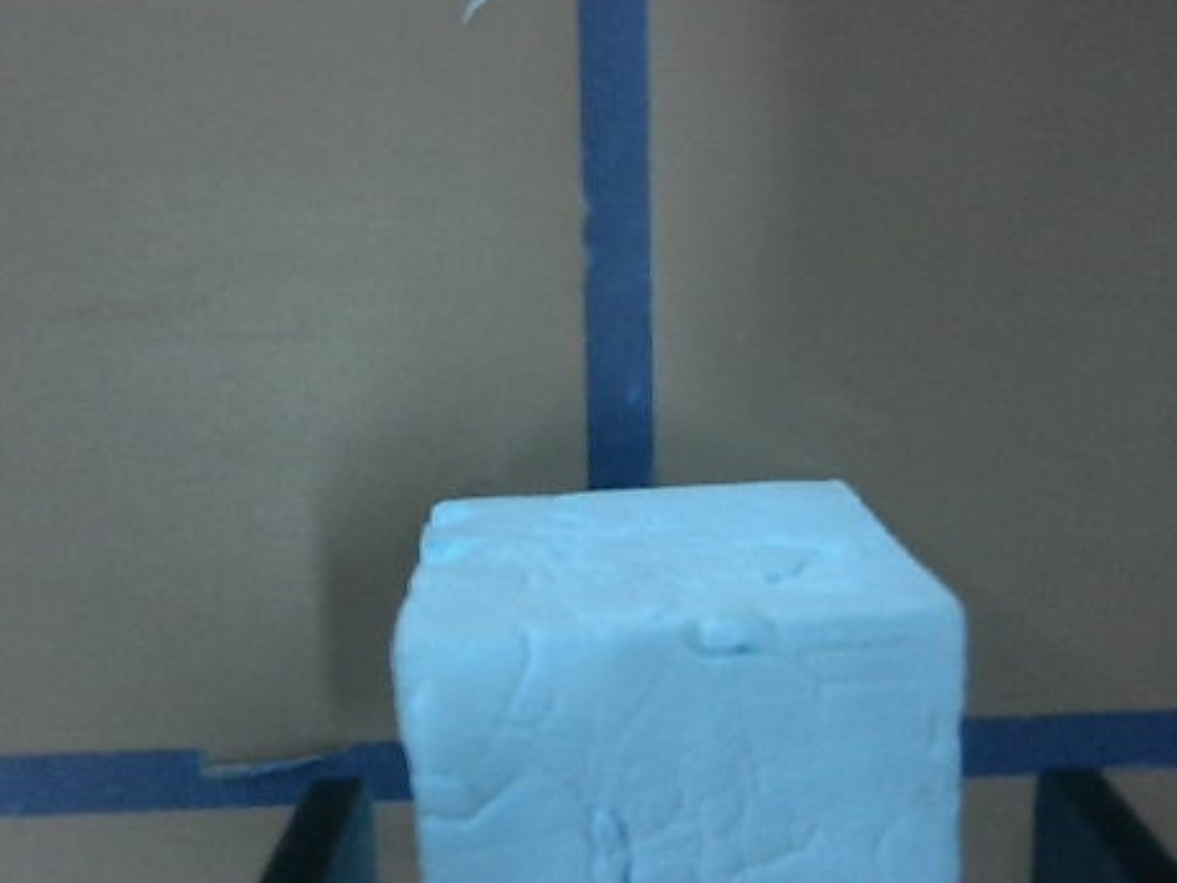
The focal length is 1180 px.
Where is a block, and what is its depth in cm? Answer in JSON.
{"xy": [681, 700], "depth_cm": 12.3}
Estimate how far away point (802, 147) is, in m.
0.17
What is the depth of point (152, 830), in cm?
18.0
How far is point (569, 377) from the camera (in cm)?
17.2
